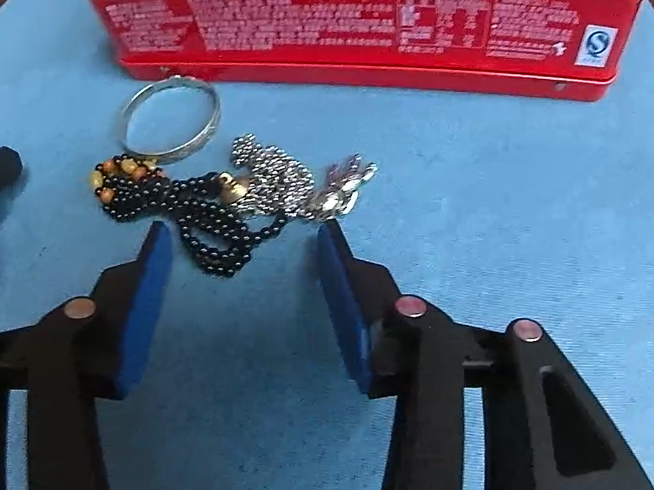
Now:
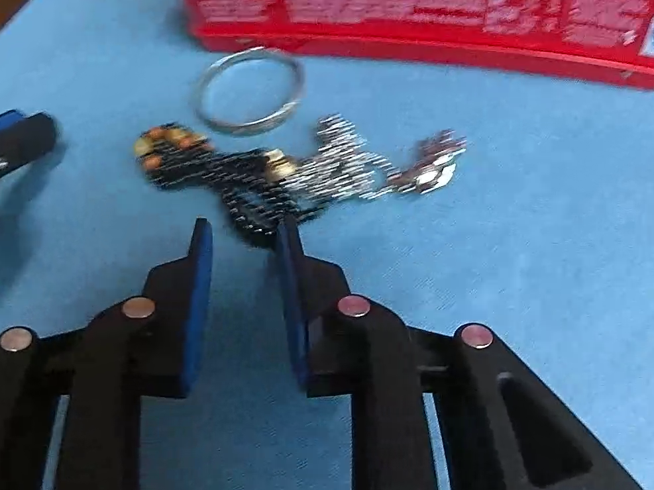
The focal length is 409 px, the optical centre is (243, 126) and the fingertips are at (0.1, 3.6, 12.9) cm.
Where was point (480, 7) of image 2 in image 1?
[391, 28]
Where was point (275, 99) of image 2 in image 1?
[193, 127]
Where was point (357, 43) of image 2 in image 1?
[270, 68]
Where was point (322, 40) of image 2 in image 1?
[237, 67]
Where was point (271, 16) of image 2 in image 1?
[186, 46]
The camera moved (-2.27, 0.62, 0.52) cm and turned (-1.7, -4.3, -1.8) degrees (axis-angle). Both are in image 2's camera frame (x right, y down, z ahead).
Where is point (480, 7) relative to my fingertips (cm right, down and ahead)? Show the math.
Match in image 1: (391, 28)
Lens distortion: too large to triangulate
Depth ≈ 12.9 cm
Right of the camera ≈ 8.8 cm
Down from the camera ≈ -4.4 cm
From the fingertips = (right, down, depth) − fingertips = (8.8, -4.4, 12.9) − (0.1, 3.6, 12.9) = (8.7, -8.0, 0.0) cm
Between the fingers? no
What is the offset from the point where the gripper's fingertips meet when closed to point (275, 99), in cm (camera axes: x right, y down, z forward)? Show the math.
Match in image 1: (193, 127)
Lens distortion: small
Without the rotation = (193, 127) rotated by (1.7, 4.3, 1.8) degrees = (224, 114)
Disparity in x = 224 − 275 = -51 px
Pixels from centre = 224 − 243 = -19 px
Depth = (focal length × move right − pixels from centre × move ahead) / disparity = (409 × (-2.27) − (-19) × 0.52) / (-51) = (-928.43 − (-9.88)) / (-51) = -918.55 / (-51) = 18.0 cm
Right of the camera = (x − centre x) × depth / focal length = (275 − 243) × 18.0 / 409 = 1.4 cm
Down from the camera = (y − centre y) × depth / focal length = (99 − 126) × 18.0 / 409 = -1.2 cm
From the fingertips = (right, down, depth) − fingertips = (1.4, -1.2, 18.0) − (0.1, 3.6, 12.9) = (1.3, -4.8, 5.1) cm
Between the fingers? no
